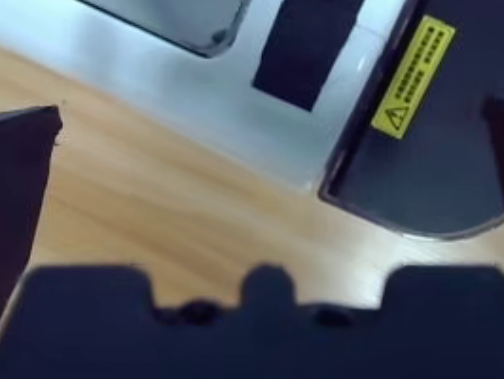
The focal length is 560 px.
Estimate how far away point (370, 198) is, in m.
0.21
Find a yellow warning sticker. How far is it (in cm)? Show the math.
Position in the image: (431, 42)
Edges: (386, 131), (441, 21)
Size in pixels = √((441 - 386)² + (131 - 21)²) = 123 px
Real size ≈ 4.5 cm
Distance from the camera = focal length · real size / size in pixels = 560 · 4.5 / 123 = 20.5 cm
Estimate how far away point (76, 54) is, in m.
0.18
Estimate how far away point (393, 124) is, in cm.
20.6
